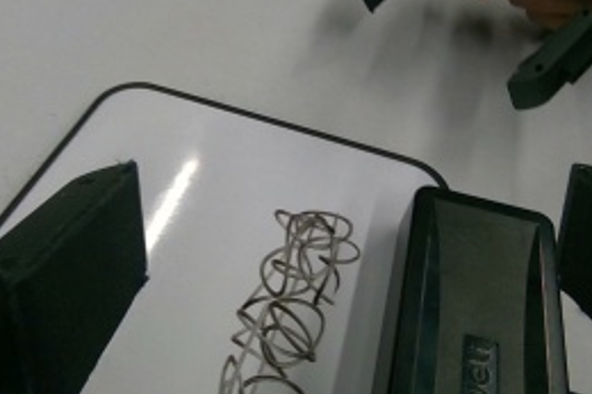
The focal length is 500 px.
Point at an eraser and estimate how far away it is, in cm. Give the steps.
Pixel: (474, 315)
Opposite edges: (390, 307), (558, 307)
Size in the image = 558 - 390 = 168 px
Actual size ~ 5.1 cm
Distance = focal length * actual size / size in the image = 500 * 5.1 / 168 = 15.2 cm
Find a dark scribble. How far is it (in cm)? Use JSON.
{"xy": [285, 326], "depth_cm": 16.5}
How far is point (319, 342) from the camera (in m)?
0.163
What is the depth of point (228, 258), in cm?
17.9
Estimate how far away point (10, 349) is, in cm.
6.2
